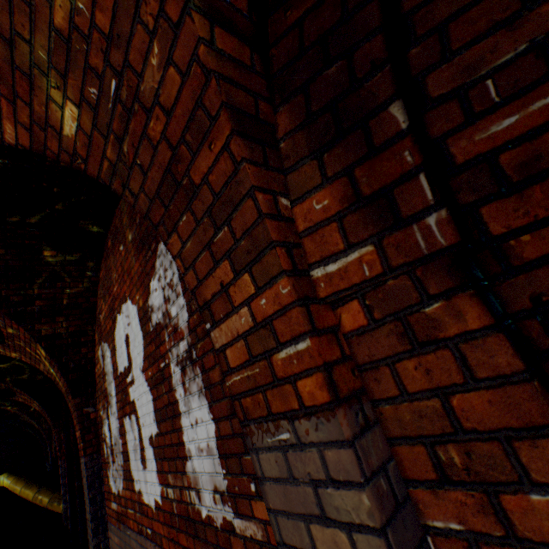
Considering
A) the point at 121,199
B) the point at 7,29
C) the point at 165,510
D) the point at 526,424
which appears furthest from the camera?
the point at 121,199

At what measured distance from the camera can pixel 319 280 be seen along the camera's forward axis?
2.70ft

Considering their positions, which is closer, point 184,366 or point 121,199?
point 184,366

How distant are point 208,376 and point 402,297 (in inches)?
51.8

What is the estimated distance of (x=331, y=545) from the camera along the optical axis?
0.73 meters

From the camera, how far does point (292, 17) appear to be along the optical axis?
2.96 ft

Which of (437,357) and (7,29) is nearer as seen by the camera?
(437,357)

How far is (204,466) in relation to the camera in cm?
168

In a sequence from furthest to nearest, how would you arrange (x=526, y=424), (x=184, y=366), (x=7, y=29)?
(x=184, y=366) → (x=7, y=29) → (x=526, y=424)

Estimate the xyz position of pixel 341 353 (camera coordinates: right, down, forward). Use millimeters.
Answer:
(197, 232, 804)

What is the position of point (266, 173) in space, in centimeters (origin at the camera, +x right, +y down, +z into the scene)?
(-3, -33, 91)

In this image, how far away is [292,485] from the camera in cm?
83

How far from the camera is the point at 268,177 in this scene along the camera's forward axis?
2.97 feet

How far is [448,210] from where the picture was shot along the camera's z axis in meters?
0.60

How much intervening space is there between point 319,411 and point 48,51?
1779 mm

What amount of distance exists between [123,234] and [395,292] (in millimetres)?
3104

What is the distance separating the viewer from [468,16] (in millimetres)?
673

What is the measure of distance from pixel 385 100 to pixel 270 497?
1.23 metres

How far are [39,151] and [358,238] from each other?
6.21ft

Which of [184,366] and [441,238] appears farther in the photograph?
[184,366]

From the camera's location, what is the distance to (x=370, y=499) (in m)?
0.65

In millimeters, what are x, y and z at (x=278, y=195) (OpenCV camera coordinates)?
(13, -263, 910)

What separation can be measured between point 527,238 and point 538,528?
0.57m
